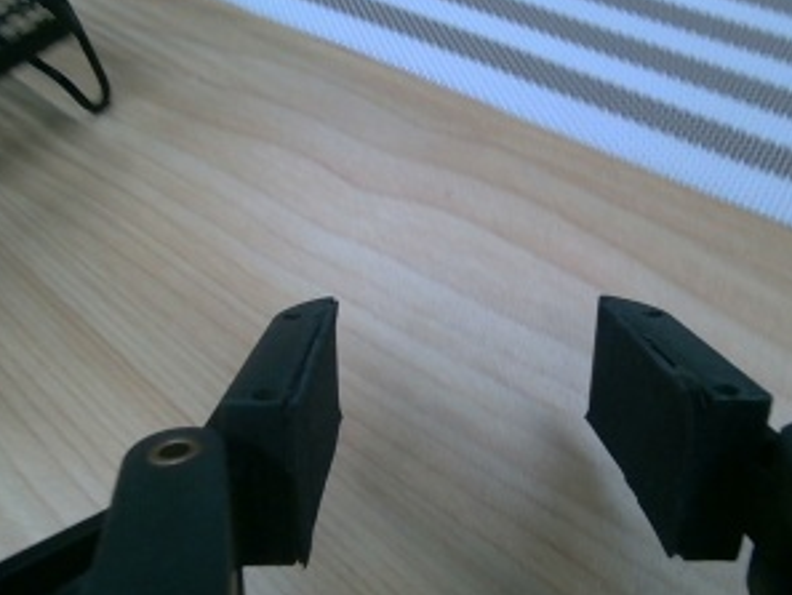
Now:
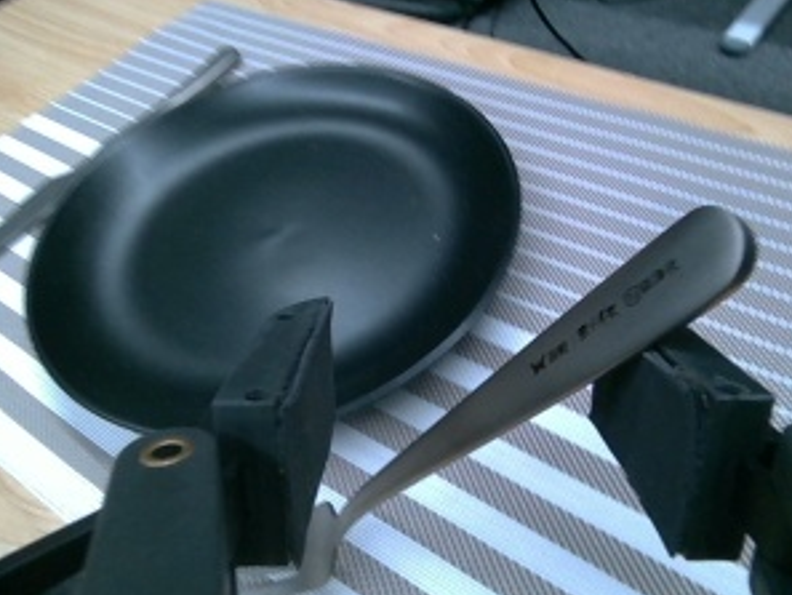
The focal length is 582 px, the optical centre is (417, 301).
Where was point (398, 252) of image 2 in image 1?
out of view
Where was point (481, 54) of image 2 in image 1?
out of view
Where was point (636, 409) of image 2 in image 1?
on the gripper
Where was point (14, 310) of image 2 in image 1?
out of view
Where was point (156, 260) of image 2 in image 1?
out of view
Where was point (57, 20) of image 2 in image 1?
out of view
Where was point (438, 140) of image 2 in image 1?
out of view
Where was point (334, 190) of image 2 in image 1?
out of view
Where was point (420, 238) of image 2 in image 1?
out of view
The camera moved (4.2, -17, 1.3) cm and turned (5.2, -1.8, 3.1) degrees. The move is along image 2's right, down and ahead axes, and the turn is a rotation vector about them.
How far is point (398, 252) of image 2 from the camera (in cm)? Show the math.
In image 1: out of view, so can't triangulate
Depth ≈ 25.1 cm
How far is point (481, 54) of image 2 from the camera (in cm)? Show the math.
In image 1: out of view, so can't triangulate
Depth ≈ 34.6 cm
